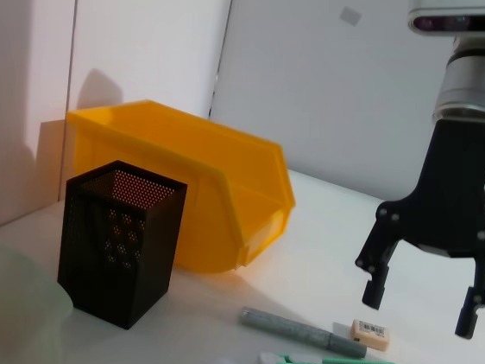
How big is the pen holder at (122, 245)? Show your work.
Real size ≈ 13.1 cm
Opposite edges: (102, 319), (130, 165)
Size in pixels = √((130 - 102)² + (319 - 165)²) = 157 px
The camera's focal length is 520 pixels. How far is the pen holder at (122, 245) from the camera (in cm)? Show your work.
Distance from the camera = focal length · real size / size in pixels = 520 · 13.1 / 157 = 43.4 cm
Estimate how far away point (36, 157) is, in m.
0.536
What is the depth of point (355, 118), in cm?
86.5
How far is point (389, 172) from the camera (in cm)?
87.4
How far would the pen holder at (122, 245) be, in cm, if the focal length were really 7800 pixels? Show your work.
Distance from the camera = focal length · real size / size in pixels = 7800 · 13.1 / 157 = 650.8 cm
